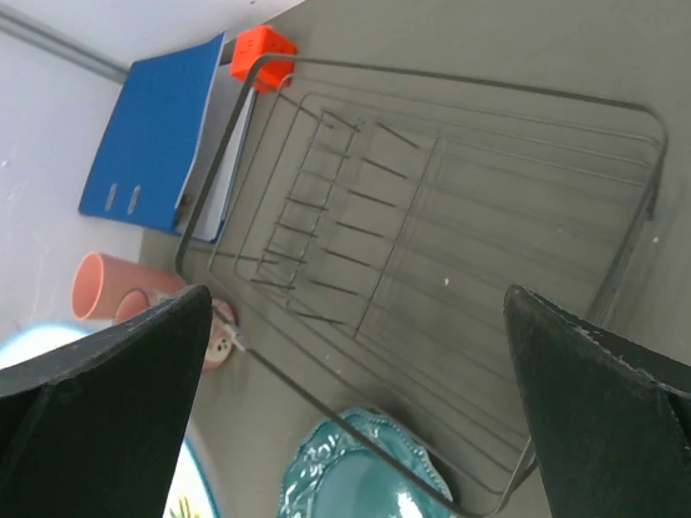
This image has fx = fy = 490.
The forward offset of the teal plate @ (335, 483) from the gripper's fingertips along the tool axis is 3cm.
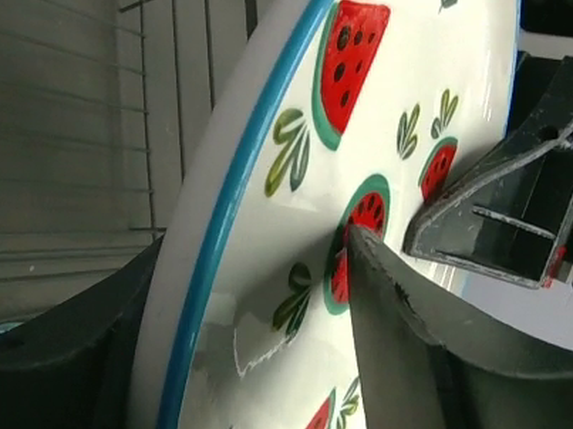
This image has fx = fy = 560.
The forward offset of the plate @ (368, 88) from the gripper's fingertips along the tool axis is 2cm.
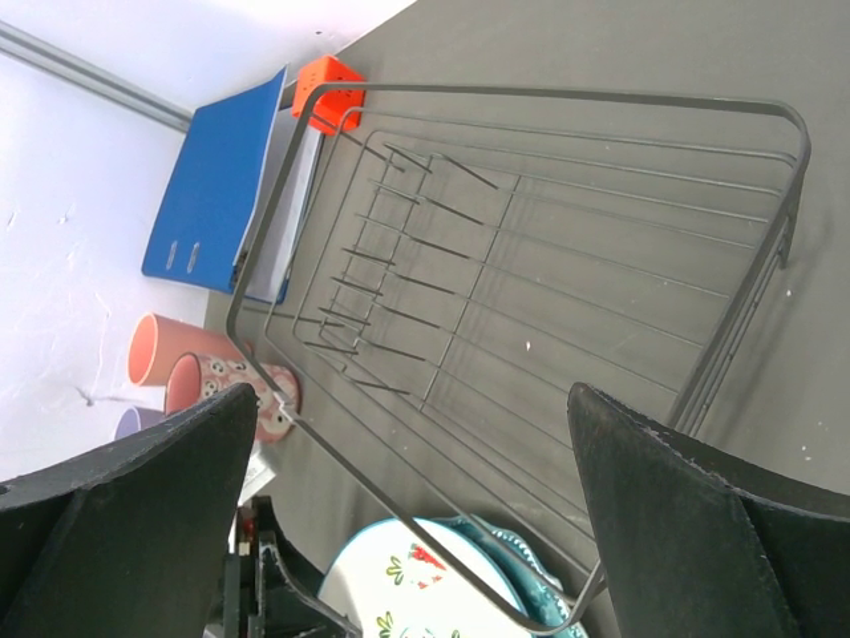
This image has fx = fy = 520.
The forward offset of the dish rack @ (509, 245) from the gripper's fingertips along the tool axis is 24cm.
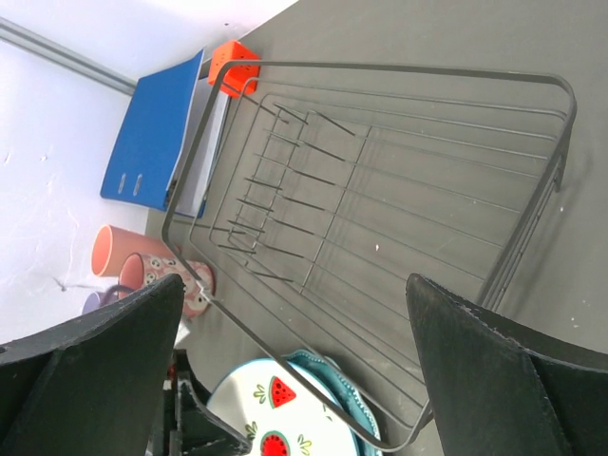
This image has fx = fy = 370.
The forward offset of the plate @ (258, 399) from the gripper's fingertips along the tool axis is 4cm.
